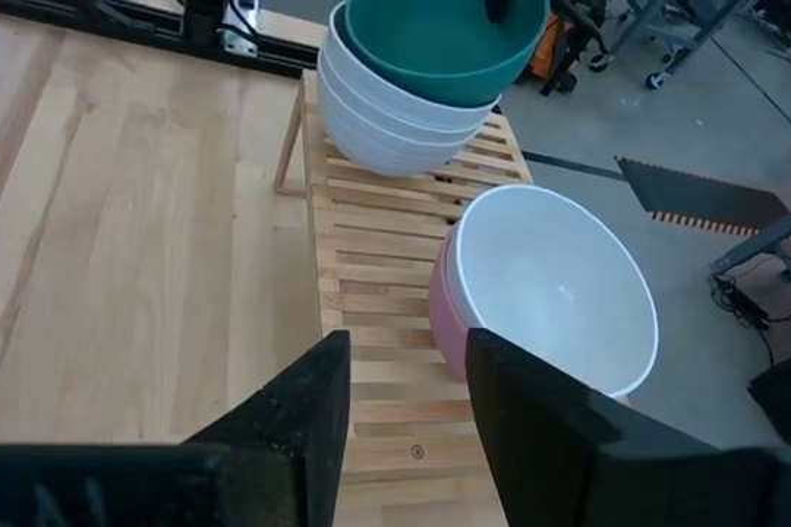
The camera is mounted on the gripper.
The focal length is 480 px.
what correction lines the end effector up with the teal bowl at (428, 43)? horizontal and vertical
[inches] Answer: 1.9 to the right; 3.7 up
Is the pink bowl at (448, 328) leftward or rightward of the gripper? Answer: right
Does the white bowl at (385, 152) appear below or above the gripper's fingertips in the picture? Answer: above
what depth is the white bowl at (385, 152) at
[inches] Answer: 15.3
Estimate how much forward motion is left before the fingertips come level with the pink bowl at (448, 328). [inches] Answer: 6.5
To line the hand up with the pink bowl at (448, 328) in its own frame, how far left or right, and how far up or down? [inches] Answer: 1.7 to the right; 3.2 down
